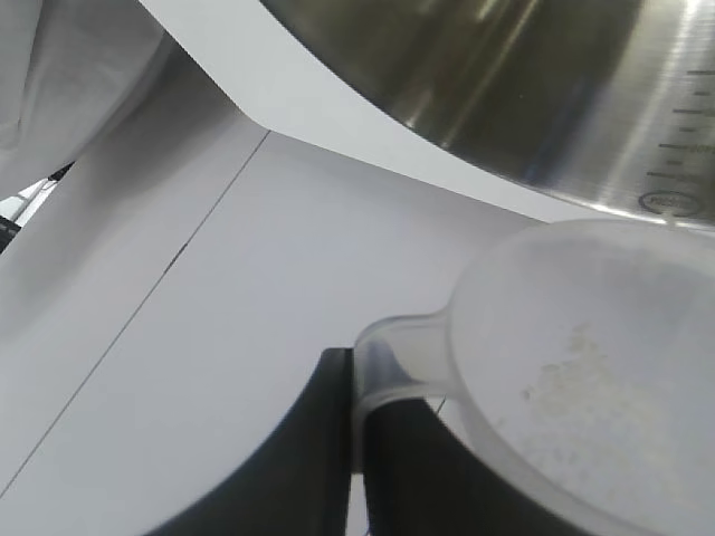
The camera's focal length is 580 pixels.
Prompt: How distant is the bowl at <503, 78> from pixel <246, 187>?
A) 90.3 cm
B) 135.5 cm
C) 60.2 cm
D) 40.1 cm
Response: C)

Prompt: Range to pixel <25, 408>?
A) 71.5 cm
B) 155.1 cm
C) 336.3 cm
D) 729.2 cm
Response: A)

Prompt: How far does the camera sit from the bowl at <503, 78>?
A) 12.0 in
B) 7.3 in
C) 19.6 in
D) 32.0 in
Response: B)

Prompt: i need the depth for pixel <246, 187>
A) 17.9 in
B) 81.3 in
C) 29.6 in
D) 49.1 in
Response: C)

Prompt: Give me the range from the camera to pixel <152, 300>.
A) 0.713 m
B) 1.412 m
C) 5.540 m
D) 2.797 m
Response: A)

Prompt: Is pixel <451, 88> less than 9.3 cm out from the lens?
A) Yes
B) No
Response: B)

